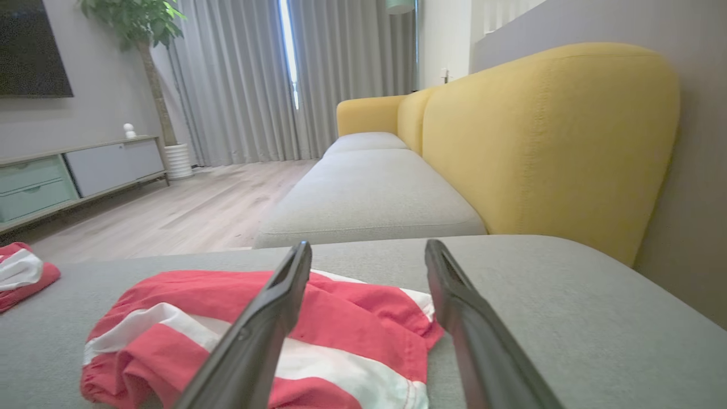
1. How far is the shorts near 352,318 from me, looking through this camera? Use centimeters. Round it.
23 cm.
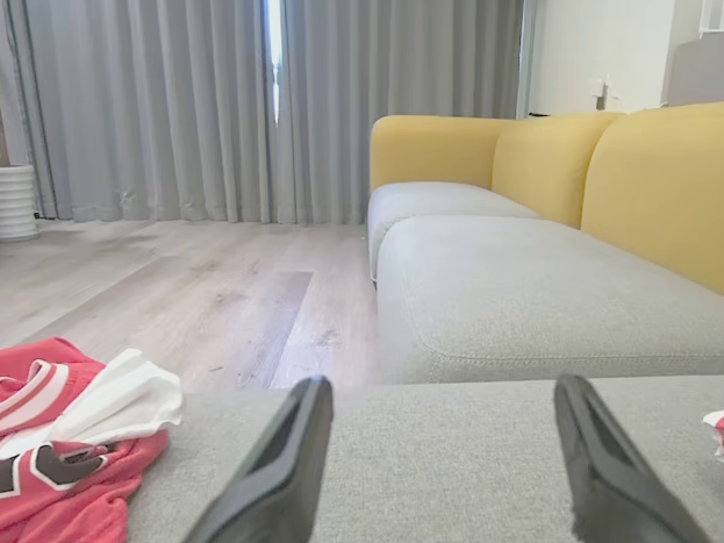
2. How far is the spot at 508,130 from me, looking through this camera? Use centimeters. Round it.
270 cm.
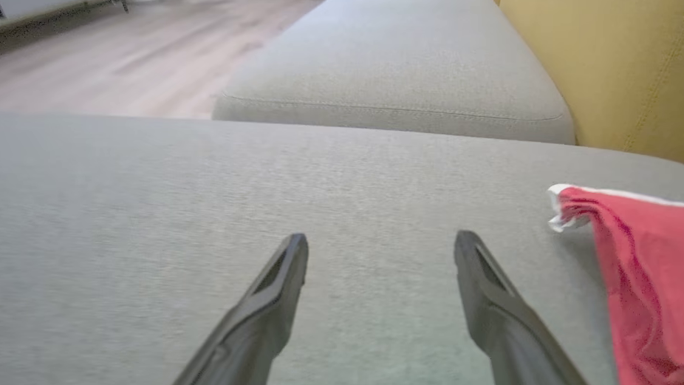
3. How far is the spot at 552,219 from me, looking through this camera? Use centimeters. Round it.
23 cm.
